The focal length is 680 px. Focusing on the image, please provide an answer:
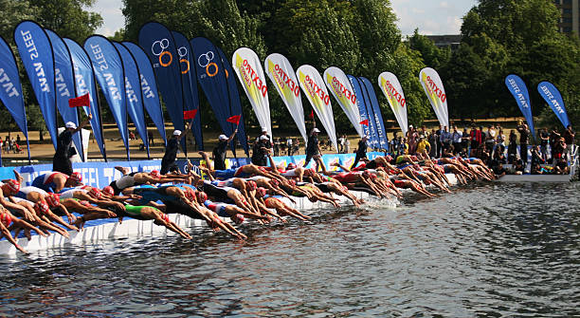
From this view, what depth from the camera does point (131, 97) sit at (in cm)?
2572

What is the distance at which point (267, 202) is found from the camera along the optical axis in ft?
60.7

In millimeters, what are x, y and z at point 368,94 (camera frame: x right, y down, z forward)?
(4510, -3717, 39062)

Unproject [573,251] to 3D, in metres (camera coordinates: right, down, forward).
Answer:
(6.20, 2.01, 14.79)

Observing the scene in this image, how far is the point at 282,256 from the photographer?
1416 centimetres

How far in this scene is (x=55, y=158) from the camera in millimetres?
18922

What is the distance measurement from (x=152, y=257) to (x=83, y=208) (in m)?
2.33

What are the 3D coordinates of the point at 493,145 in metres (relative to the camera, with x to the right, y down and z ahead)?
(11.12, -0.73, 37.03)

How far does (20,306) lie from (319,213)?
11917 mm

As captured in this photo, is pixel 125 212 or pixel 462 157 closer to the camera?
pixel 125 212

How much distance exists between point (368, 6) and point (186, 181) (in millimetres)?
54139

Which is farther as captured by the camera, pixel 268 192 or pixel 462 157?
pixel 462 157

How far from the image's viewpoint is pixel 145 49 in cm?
2764

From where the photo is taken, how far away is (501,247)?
15289 millimetres

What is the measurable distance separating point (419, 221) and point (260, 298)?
9176 millimetres

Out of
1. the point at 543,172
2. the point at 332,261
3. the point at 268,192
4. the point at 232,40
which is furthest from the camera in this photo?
the point at 232,40

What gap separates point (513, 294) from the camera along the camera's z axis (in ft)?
36.6

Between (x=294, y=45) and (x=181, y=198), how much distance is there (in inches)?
2266

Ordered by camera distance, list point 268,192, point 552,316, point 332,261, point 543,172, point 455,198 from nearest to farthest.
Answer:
point 552,316 < point 332,261 < point 268,192 < point 455,198 < point 543,172

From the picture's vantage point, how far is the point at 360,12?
232 ft

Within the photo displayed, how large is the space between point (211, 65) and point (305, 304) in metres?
19.7

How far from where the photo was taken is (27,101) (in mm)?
76500
